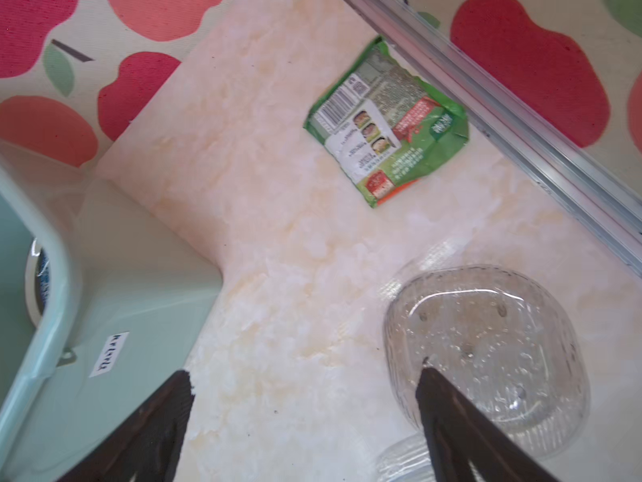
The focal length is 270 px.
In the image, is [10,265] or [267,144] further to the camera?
[10,265]

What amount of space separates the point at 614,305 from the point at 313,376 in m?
0.269

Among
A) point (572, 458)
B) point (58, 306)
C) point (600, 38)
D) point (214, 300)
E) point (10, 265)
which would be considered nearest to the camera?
point (58, 306)

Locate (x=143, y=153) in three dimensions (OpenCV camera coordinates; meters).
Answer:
(-0.293, -0.135, 0.418)

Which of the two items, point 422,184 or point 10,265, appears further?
point 10,265

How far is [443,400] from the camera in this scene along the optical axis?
79 mm

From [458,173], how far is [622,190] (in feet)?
0.461

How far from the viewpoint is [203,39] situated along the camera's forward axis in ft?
1.319

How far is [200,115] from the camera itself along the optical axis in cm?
38.8

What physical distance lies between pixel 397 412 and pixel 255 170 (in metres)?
0.302

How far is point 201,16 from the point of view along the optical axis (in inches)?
15.90

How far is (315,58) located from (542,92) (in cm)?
24.9

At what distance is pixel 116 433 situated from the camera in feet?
0.223

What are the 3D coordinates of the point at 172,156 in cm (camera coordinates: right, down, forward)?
(-23.2, -12.4, 39.8)

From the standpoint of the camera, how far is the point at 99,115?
1.382 feet

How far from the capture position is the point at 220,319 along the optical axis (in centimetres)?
34.5

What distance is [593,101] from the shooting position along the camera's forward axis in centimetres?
23.9

